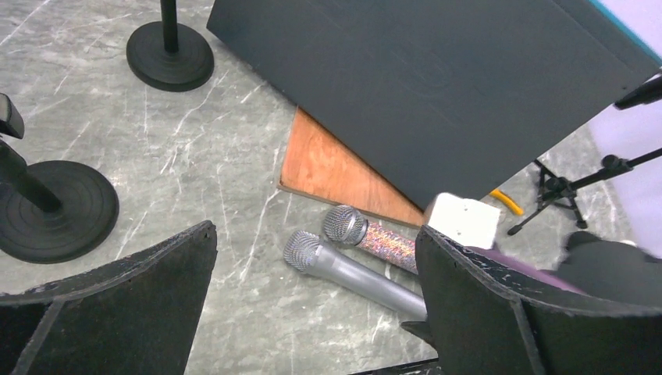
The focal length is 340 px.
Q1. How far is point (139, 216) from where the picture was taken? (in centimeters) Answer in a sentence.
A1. In this image, the depth of point (139, 216) is roughly 38.1 centimeters.

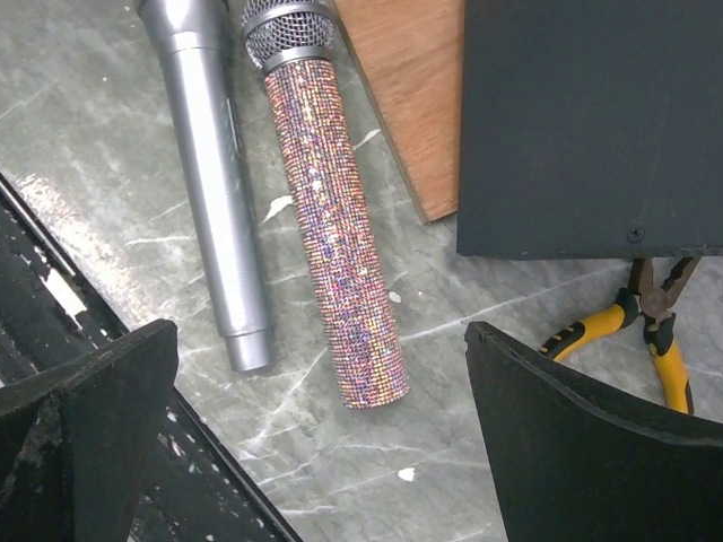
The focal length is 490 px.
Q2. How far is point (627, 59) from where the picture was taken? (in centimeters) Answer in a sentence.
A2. In this image, the depth of point (627, 59) is roughly 18.9 centimeters.

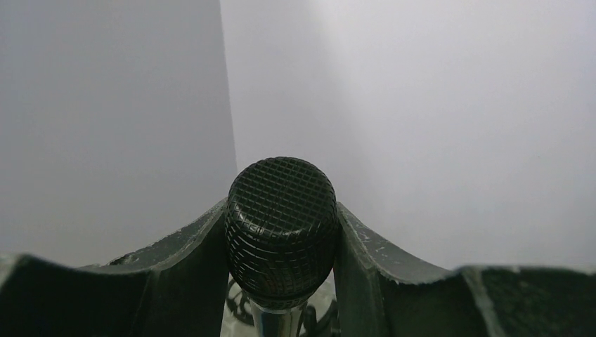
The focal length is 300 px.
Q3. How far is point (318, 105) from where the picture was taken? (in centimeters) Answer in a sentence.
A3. In this image, the depth of point (318, 105) is roughly 71.7 centimeters.

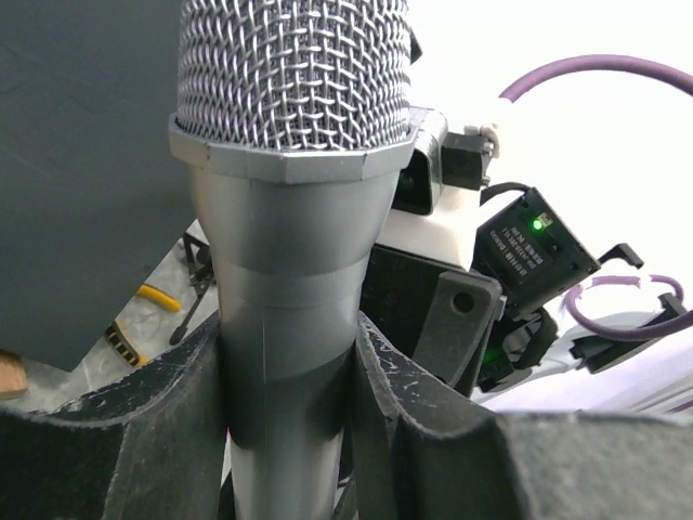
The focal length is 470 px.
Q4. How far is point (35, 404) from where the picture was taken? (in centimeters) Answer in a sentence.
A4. In this image, the depth of point (35, 404) is roughly 32.9 centimeters.

